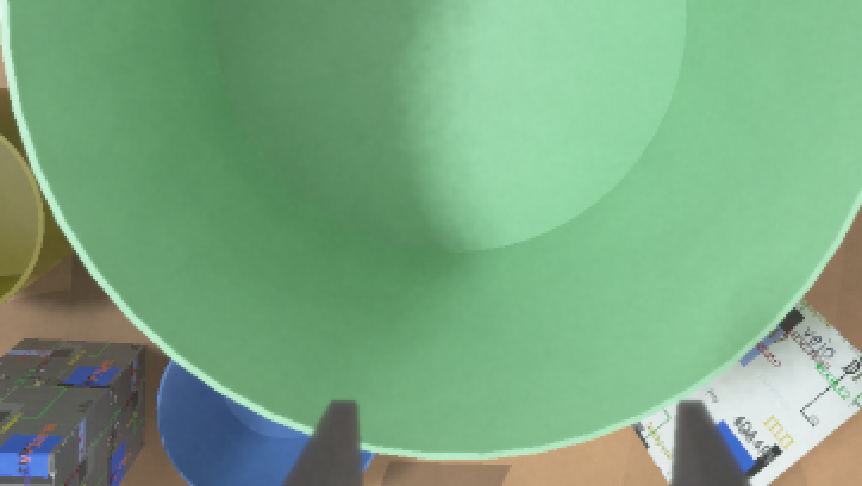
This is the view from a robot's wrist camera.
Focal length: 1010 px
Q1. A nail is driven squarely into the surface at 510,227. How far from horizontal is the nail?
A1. 90°

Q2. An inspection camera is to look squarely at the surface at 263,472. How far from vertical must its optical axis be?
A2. 63°

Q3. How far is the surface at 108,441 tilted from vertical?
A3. 0°

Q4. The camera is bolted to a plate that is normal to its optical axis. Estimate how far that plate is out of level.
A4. 14°

